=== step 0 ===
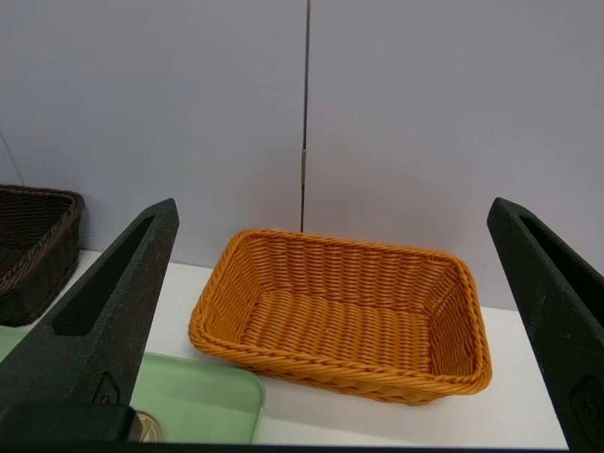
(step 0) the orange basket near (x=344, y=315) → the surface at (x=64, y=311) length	0.48 m
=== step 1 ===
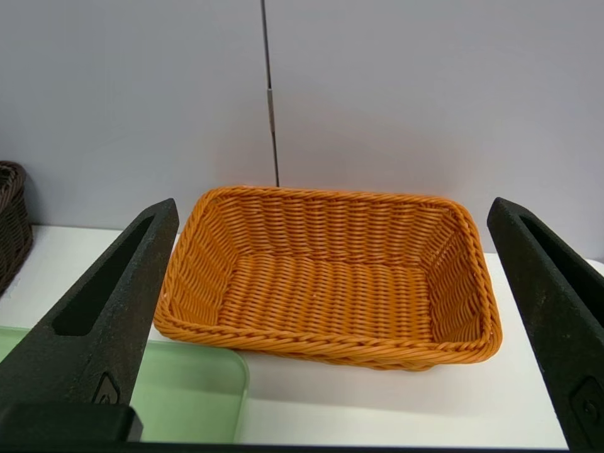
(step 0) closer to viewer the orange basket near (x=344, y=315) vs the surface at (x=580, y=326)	the surface at (x=580, y=326)
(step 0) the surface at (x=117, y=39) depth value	0.43 m
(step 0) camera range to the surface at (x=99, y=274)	0.09 m
